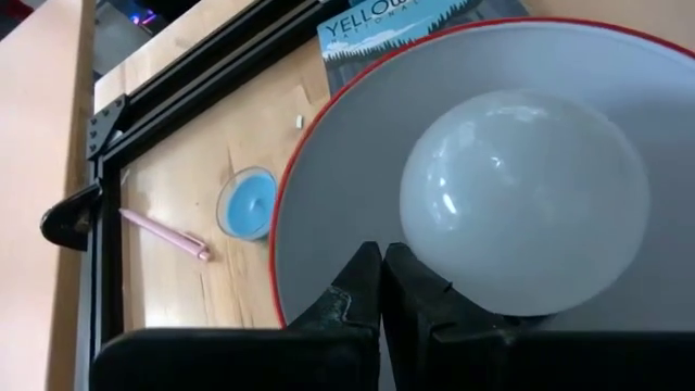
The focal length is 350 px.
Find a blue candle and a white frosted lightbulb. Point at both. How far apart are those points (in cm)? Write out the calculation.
Blue candle: at (247, 203), depth: about 24.4 cm
White frosted lightbulb: at (521, 206), depth: about 7.9 cm
Offset in the image plane: about 11.0 cm
Depth offset = 24.4 - 7.9 = 16.5 cm
Straight-line distance = sqrt(offset in the image plane^2 + depth offset^2) = sqrt(11.0^2 + 16.5^2) = 19.8 cm
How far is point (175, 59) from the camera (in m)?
0.371
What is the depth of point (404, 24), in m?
0.276
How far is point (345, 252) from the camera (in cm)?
12.6
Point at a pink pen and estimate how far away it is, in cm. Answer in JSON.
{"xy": [163, 230], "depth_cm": 31.6}
